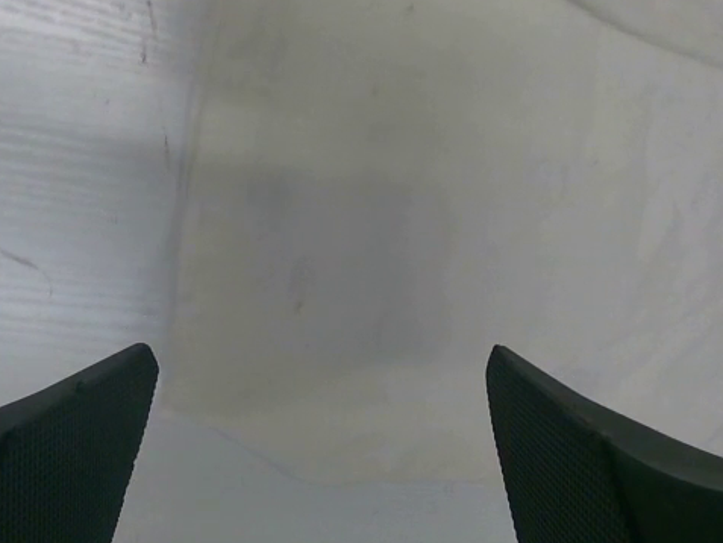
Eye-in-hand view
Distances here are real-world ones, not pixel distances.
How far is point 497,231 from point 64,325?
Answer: They're about 17.7 centimeters apart.
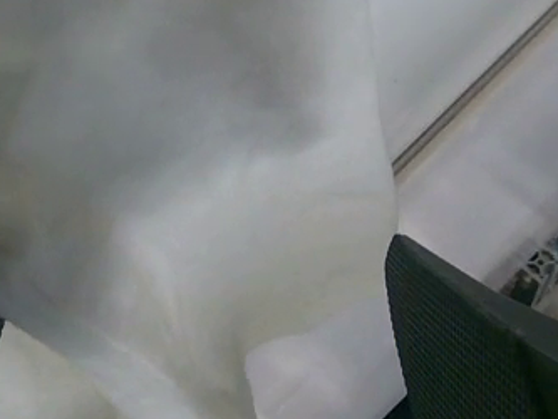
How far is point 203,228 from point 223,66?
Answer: They're about 5.3 centimeters apart.
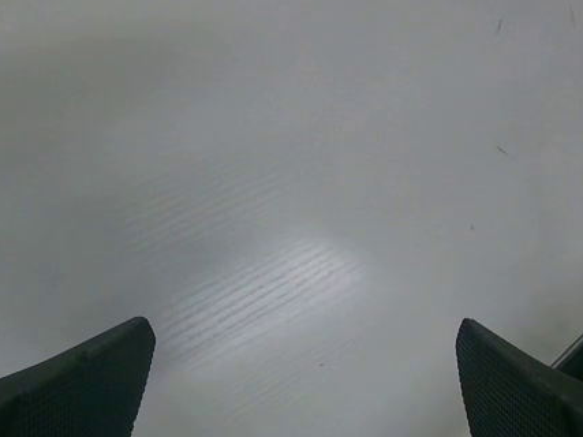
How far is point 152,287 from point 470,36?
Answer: They're about 29.7 centimeters apart.
